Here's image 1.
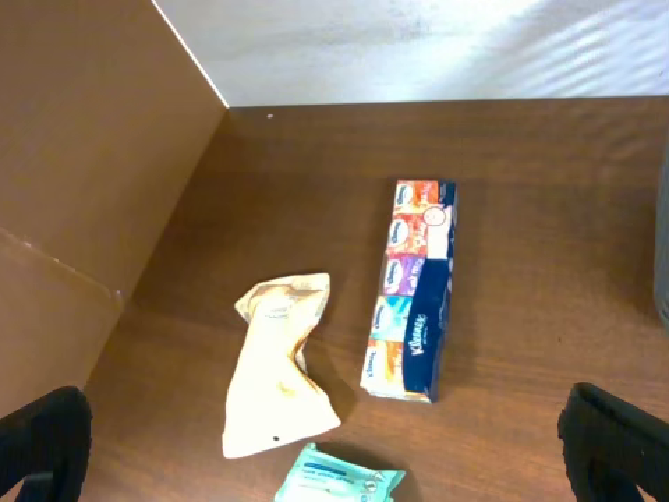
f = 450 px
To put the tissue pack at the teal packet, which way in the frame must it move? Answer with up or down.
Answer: Down
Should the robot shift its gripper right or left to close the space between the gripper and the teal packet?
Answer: Left
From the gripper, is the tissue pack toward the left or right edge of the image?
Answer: Right
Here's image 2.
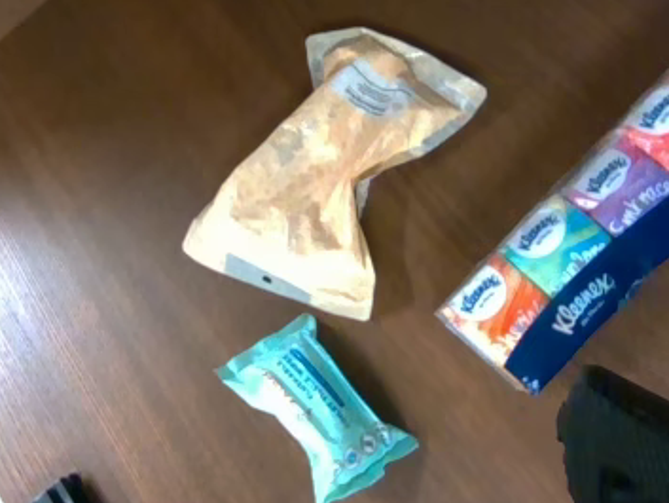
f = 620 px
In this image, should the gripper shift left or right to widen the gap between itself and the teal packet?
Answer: Left
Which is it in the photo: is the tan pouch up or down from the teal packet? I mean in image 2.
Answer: Up
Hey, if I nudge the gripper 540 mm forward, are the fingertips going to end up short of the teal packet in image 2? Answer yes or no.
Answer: No
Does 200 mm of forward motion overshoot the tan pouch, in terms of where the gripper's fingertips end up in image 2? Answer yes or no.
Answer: No
